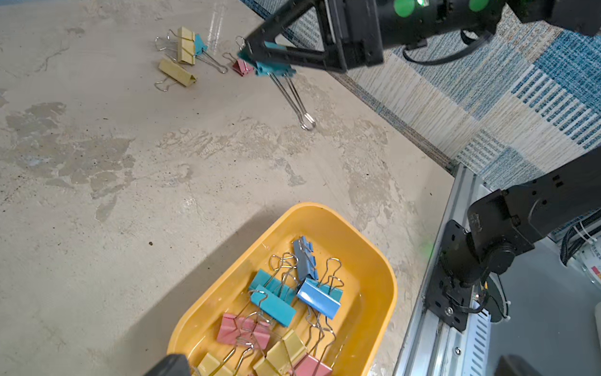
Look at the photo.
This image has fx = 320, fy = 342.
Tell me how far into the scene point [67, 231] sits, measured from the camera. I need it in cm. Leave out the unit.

36.0

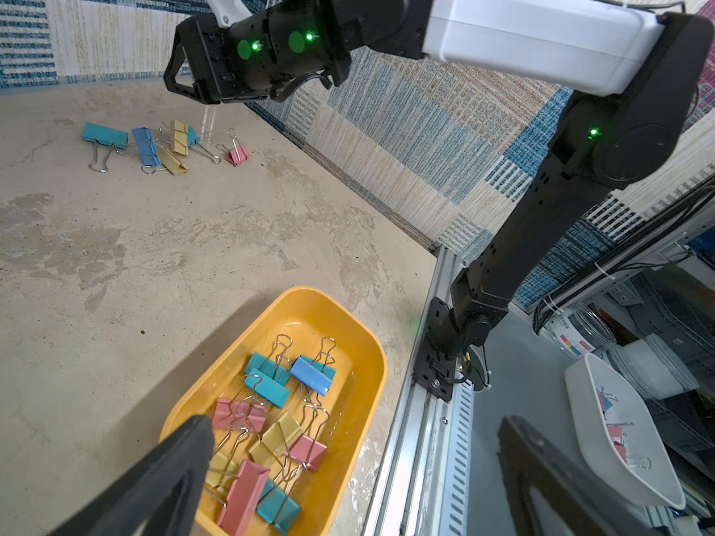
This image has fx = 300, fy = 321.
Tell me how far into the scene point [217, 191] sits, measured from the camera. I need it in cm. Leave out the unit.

51.2

